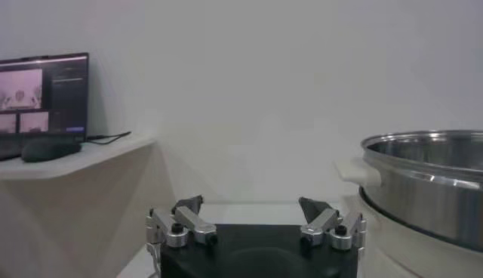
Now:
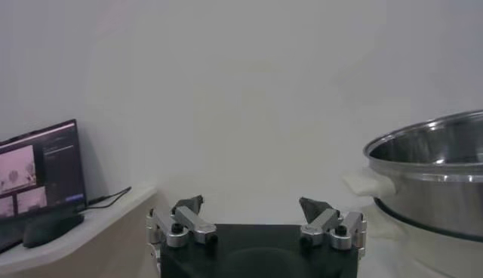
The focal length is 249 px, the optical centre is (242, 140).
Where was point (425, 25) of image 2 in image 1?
[458, 36]
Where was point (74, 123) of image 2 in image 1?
[86, 57]
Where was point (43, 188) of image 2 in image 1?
[46, 113]
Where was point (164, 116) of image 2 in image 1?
[176, 70]
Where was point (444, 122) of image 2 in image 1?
[445, 135]
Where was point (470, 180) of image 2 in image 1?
[454, 184]
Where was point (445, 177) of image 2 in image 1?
[432, 177]
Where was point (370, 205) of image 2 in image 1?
[356, 194]
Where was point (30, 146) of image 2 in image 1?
[40, 70]
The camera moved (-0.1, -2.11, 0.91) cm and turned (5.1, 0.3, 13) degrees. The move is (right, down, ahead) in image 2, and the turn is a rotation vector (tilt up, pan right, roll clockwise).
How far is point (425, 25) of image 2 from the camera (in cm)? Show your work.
Same point in image 1: (458, 36)
Lens distortion: small
Corrected for the turn = (458, 36) rotated by (-5.1, -0.3, -13) degrees = (422, 18)
Parallax in y = 18 - 25 = -7 px, too small to triangulate
Depth ≈ 59.7 cm
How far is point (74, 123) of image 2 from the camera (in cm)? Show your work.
Same point in image 1: (86, 57)
Lens distortion: small
Corrected for the turn = (86, 57) rotated by (-5.1, -0.3, -13) degrees = (75, 117)
Parallax in y = 117 - 123 = -6 px, too small to triangulate
Depth ≈ 71.7 cm
